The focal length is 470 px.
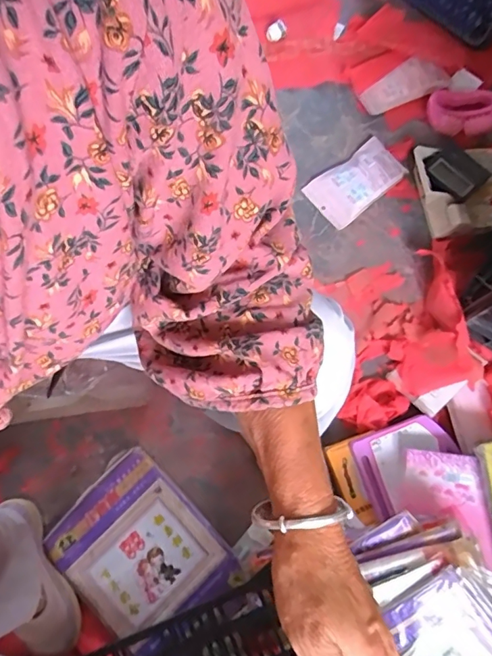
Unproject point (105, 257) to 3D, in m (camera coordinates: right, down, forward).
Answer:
(-0.078, -0.039, 0.262)

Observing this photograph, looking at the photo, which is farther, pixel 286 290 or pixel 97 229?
pixel 286 290

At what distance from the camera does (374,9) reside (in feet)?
3.250

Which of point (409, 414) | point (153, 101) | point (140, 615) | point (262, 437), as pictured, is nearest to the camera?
point (153, 101)

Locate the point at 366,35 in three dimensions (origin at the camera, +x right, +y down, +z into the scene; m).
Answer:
(0.248, -0.603, 0.978)

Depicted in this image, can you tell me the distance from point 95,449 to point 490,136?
938 mm

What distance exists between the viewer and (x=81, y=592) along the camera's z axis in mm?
714

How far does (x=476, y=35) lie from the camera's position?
903 millimetres

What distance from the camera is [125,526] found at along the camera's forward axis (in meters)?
0.741

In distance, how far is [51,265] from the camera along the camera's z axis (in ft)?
0.782

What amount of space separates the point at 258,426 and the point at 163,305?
101mm

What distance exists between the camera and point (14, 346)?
250 mm

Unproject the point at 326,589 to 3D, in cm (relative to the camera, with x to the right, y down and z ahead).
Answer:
(4.3, 14.0, 25.5)

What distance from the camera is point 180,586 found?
718mm

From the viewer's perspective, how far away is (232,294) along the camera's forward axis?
11.98 inches

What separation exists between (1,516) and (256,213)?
0.616m

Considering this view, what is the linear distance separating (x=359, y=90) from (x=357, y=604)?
98.7cm

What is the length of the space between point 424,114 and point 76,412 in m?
0.852

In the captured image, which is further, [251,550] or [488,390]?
[488,390]

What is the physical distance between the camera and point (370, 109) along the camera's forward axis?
0.949 meters

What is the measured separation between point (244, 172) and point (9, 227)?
0.135 meters

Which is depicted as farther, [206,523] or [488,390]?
[488,390]

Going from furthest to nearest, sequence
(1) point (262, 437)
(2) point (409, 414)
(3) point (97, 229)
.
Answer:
(2) point (409, 414), (1) point (262, 437), (3) point (97, 229)
